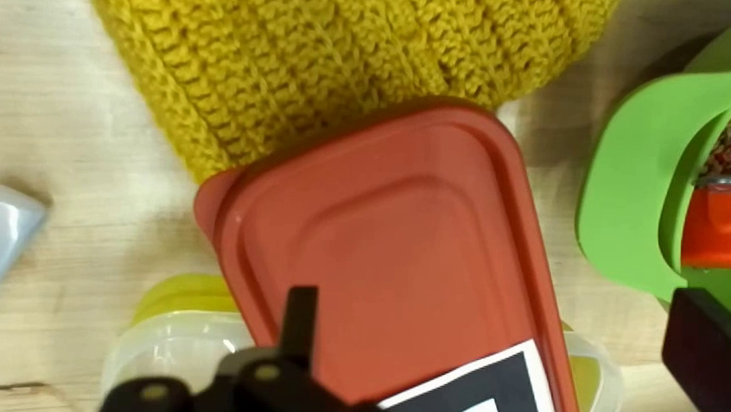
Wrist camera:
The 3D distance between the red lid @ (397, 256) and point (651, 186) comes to 101 millimetres.
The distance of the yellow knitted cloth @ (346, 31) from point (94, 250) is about 151 millimetres.
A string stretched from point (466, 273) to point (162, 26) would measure 143 millimetres.
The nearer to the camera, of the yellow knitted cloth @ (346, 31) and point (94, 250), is the yellow knitted cloth @ (346, 31).
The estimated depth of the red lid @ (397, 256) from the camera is 238 millimetres.
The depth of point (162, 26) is 227 millimetres.
